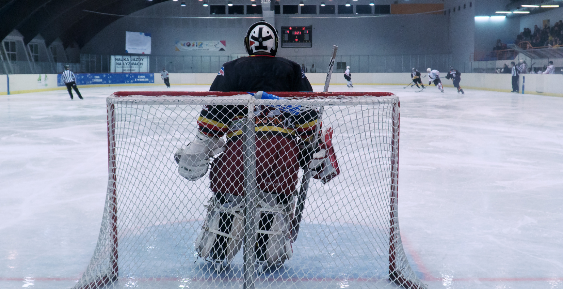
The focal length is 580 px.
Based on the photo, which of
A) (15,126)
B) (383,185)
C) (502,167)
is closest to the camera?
(383,185)

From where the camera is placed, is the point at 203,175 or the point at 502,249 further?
the point at 502,249

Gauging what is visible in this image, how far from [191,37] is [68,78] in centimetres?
2142

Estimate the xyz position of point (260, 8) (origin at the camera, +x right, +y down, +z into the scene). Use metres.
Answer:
(-1.47, -9.48, 40.01)

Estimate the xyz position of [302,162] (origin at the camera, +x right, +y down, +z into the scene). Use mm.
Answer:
(110, 93, 3019)

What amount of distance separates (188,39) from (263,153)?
38.2 metres

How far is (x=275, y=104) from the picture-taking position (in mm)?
2401

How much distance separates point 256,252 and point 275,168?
0.49m

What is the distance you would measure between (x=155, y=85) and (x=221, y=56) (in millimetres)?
5836

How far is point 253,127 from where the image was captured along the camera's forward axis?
2.34 m

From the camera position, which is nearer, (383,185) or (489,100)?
(383,185)

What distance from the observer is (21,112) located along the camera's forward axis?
13867 mm

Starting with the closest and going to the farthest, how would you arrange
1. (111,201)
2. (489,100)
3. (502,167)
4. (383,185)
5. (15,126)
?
(111,201)
(383,185)
(502,167)
(15,126)
(489,100)

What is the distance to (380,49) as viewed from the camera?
131 feet

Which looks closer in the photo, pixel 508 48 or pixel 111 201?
pixel 111 201

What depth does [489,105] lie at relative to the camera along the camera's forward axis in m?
17.3

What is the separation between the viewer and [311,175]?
3.05m

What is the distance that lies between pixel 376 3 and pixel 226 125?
37483 mm

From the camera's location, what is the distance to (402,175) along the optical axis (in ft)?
19.7

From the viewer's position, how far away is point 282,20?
39.4m

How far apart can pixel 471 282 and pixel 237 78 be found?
1.60 meters

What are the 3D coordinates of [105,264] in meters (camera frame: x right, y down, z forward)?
(-0.88, 0.60, 2.86)

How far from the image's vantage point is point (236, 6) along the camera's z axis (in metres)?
39.3
